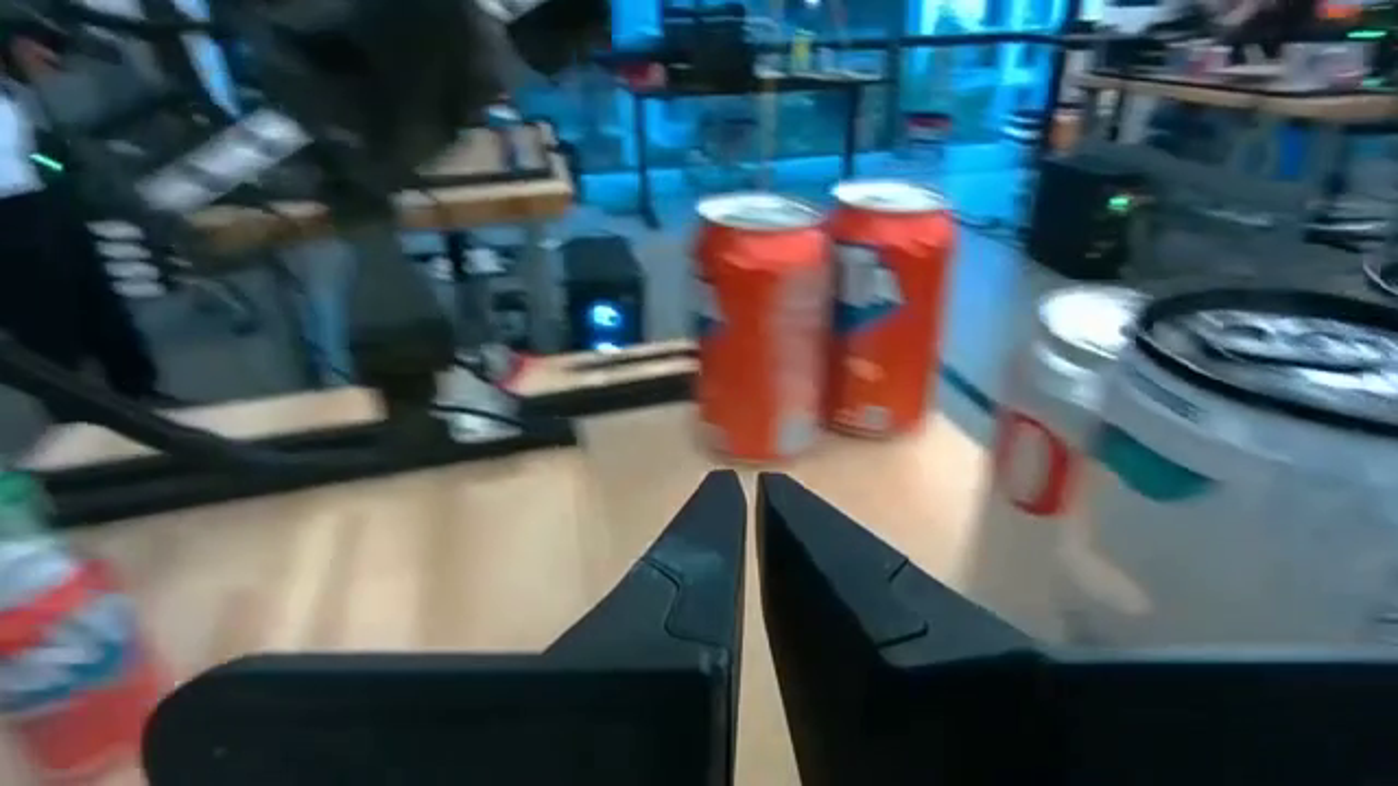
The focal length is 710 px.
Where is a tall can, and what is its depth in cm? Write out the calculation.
Location: (759, 243)
Edge pixels: (697, 327), (826, 327)
Size in the image = 826 - 697 = 129 px
Physical size: about 5.9 cm
Depth = focal length * physical size / size in the image = 710 * 5.9 / 129 = 32.5 cm
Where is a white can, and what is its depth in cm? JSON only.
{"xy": [1051, 391], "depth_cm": 19.3}
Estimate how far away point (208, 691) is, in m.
0.036
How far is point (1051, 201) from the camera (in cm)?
339.0
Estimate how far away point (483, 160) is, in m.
1.757
